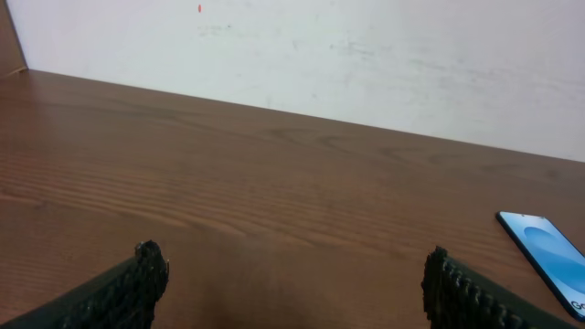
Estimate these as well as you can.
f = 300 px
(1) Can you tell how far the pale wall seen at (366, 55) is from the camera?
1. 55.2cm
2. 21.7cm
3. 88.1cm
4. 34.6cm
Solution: 1. 55.2cm
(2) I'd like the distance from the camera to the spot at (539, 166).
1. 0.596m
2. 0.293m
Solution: 1. 0.596m
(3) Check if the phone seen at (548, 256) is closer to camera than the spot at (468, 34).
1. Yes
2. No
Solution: 1. Yes
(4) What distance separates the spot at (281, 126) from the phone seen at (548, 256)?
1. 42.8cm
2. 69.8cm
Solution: 1. 42.8cm
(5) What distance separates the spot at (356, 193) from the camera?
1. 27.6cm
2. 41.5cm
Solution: 2. 41.5cm
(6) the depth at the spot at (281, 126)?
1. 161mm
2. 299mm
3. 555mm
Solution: 3. 555mm
